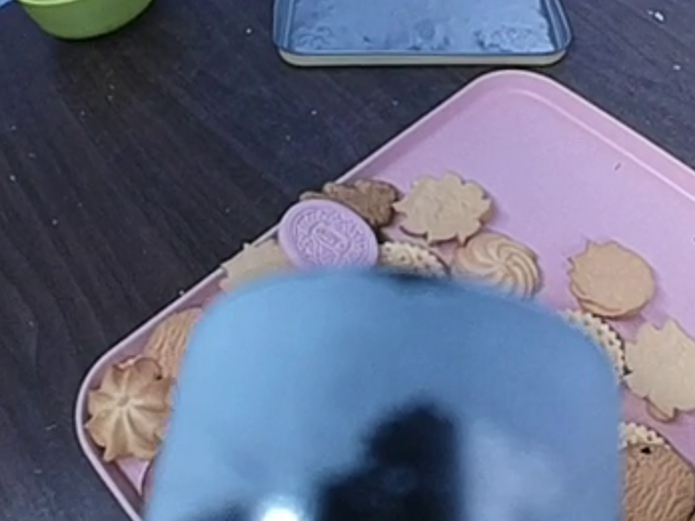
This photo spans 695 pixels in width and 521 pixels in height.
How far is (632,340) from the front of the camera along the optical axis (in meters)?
0.277

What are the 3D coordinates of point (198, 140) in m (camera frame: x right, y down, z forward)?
(-0.084, -0.066, 0.371)

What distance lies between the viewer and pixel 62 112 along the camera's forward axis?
0.392m

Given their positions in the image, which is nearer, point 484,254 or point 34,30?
point 484,254

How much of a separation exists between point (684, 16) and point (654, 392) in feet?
0.965

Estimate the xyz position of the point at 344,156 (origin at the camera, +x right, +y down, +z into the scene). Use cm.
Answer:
(-0.2, -5.5, 35.9)

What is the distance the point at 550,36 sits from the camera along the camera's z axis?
1.311ft

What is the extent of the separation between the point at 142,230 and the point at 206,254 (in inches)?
1.57

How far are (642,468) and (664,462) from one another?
0.010 meters

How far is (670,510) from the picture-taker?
22.5cm

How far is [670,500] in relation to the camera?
0.227 m

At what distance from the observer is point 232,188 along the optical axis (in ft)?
1.150

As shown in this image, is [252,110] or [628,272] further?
[252,110]

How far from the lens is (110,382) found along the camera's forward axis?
0.896 feet

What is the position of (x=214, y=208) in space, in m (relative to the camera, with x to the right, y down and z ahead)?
(-0.068, -0.026, 0.344)

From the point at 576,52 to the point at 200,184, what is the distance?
0.243 m

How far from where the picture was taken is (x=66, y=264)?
0.329m

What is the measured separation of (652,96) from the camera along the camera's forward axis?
372mm

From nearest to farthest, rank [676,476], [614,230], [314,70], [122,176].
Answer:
[676,476], [614,230], [122,176], [314,70]

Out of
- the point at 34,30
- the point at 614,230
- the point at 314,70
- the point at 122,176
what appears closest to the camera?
the point at 614,230

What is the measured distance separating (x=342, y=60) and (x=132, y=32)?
154 millimetres

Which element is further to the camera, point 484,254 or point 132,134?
point 132,134

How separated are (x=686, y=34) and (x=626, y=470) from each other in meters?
0.310
